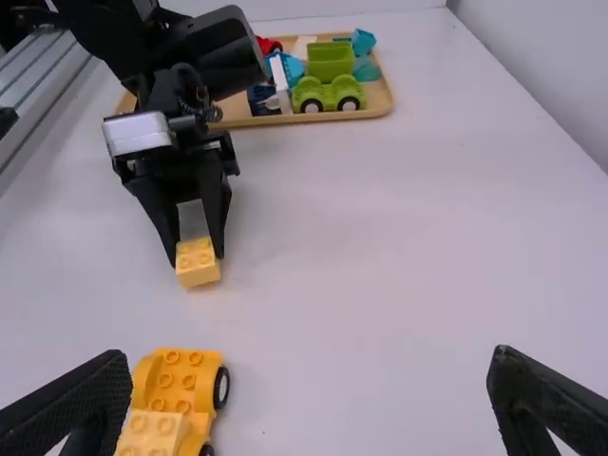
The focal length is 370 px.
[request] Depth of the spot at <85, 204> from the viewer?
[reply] 15.8 in
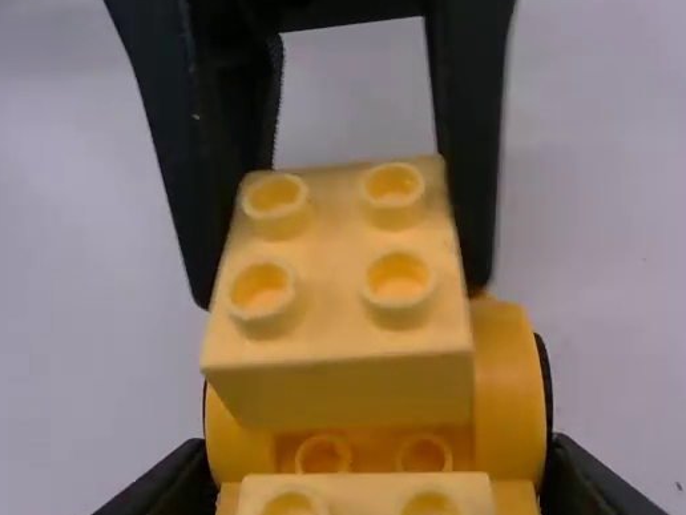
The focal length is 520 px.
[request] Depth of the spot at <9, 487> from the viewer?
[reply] 4.7 in
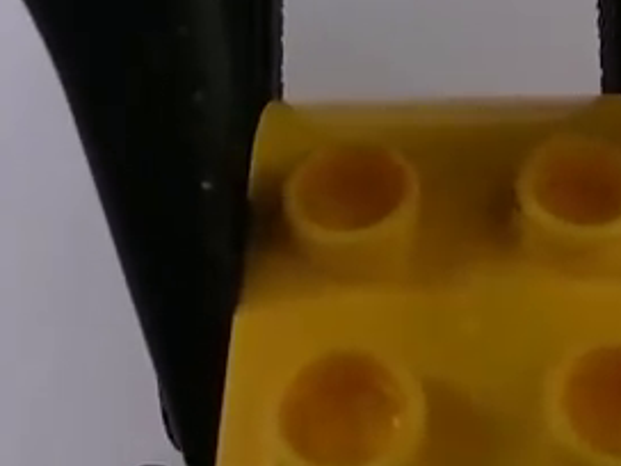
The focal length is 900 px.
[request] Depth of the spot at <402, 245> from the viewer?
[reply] 2.4 in
